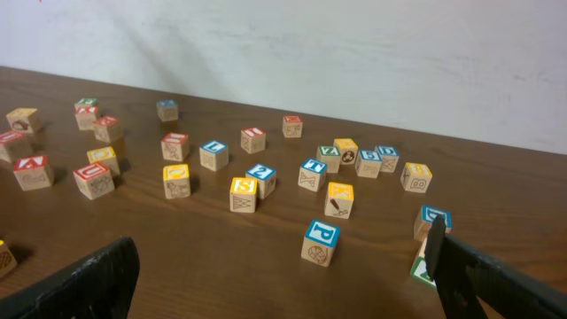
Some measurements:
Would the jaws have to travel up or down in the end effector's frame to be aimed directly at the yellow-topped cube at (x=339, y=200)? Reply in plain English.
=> In the gripper's frame, the vertical direction toward the yellow-topped cube at (x=339, y=200) is down.
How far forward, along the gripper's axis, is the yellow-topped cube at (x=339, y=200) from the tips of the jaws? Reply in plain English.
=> For the fingertips to be even with the yellow-topped cube at (x=339, y=200), the arm must advance 8.6 inches.
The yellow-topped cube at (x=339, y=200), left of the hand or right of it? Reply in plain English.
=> The lateral correction needed for the yellow-topped cube at (x=339, y=200) is to the right.
